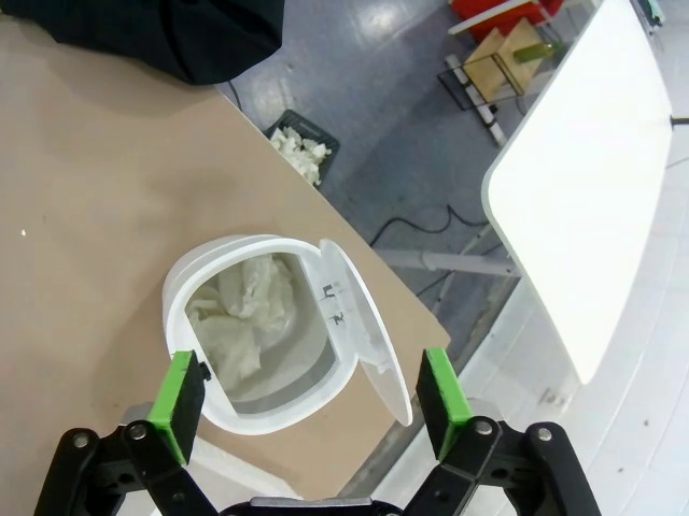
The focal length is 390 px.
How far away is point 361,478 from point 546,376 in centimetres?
88.4

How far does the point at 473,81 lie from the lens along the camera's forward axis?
4.828 feet

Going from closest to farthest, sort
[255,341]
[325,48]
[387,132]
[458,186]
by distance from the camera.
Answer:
1. [255,341]
2. [325,48]
3. [387,132]
4. [458,186]

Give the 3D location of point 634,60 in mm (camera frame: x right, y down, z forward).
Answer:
(870, -623, 821)

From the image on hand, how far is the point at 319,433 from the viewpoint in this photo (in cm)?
43.8

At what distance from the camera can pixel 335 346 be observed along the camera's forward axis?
291 millimetres

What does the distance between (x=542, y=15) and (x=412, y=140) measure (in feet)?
2.750

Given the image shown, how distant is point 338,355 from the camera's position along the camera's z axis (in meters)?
0.292

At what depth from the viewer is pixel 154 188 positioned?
33.0cm

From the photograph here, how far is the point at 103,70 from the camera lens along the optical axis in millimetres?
290

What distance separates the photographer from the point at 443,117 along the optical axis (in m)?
1.585

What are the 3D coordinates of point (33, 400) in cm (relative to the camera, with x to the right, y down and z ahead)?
(-30.9, 13.2, 28.6)

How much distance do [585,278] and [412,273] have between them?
2.991 feet

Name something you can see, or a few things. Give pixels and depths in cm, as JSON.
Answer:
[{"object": "white bin", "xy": [264, 332], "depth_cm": 37.3}]

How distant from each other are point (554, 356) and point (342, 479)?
131.5cm

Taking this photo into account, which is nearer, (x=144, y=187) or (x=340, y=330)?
(x=340, y=330)

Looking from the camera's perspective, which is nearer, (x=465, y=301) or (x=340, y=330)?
(x=340, y=330)

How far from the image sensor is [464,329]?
5.798 feet
